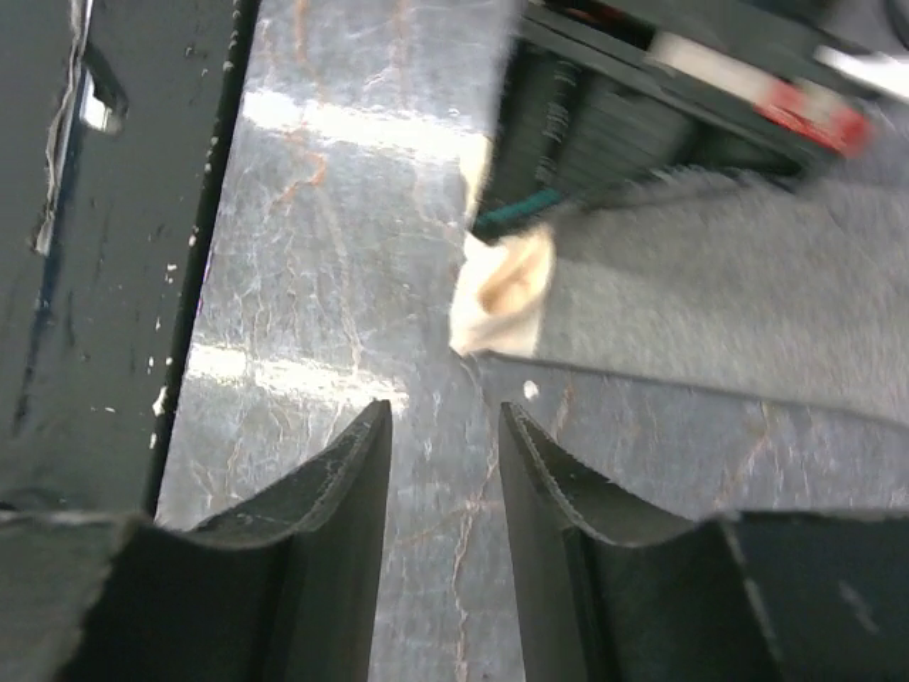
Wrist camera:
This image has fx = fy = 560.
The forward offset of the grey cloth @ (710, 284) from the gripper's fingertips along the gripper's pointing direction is 9.1 centimeters.
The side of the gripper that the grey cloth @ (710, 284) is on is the right.
